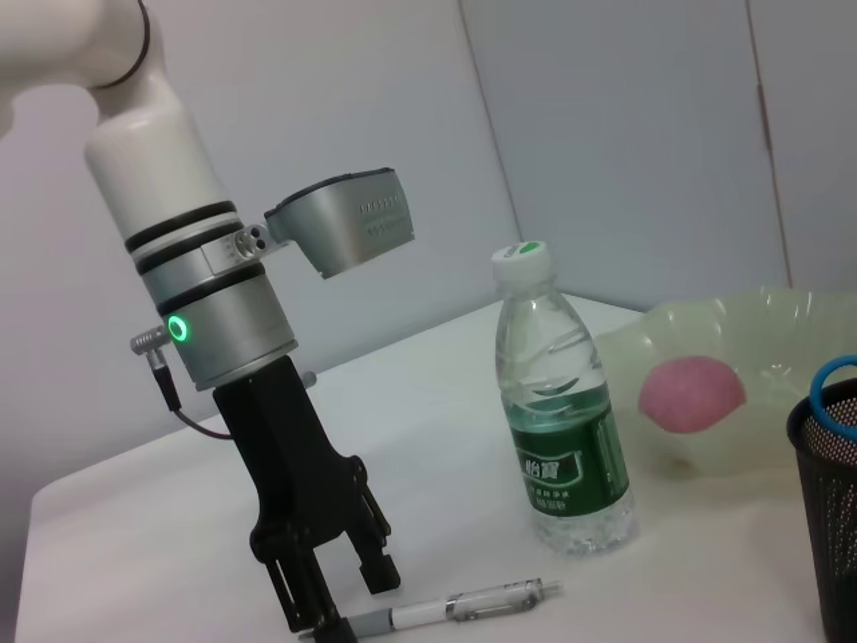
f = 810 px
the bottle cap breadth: 0.030 meters
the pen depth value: 0.435 meters
